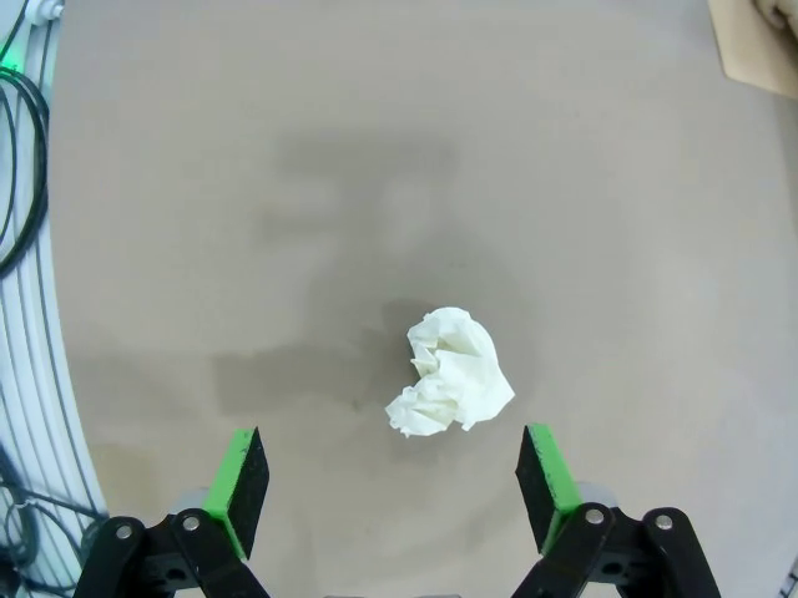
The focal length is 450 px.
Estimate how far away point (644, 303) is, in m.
0.22
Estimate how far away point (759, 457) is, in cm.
25.2
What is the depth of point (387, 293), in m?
0.21
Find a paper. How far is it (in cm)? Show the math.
Position in the image: (464, 386)
Edge pixels: (417, 324), (456, 420)
Apparent size = √((456 - 417)² + (420 - 324)²) = 104 px
Real size ≈ 4.5 cm
Distance = focal length · real size / apparent size = 450 · 4.5 / 104 = 19.5 cm
